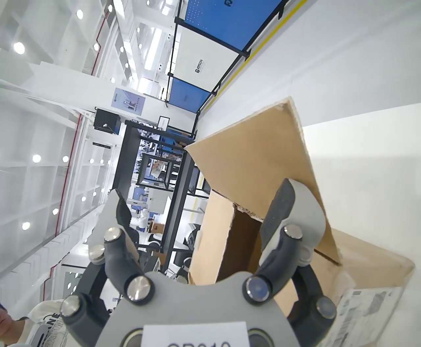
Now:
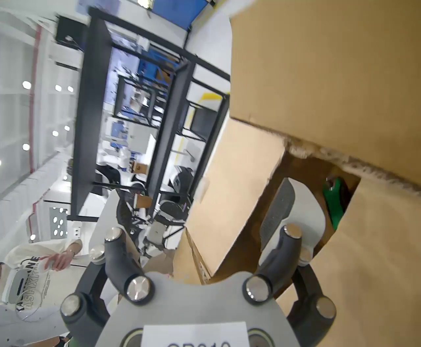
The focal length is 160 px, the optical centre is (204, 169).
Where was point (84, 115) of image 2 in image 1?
[117, 186]
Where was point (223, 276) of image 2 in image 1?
hidden
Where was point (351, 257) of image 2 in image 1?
hidden
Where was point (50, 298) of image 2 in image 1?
out of view
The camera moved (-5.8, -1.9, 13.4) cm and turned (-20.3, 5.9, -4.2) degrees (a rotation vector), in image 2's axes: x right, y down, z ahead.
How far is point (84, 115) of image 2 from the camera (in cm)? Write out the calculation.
Same point in image 1: (117, 186)
Lens distortion: small
With the camera's turn undone = (117, 186) rotated by (20.3, -5.9, 4.2) degrees = (92, 120)
Disparity in x = 92 − 84 = 8 px, too small to triangulate
Depth by eye ≈ 53.6 cm
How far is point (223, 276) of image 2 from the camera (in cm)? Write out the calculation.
Same point in image 1: hidden, so can't triangulate
Depth by eye ≈ 25.7 cm
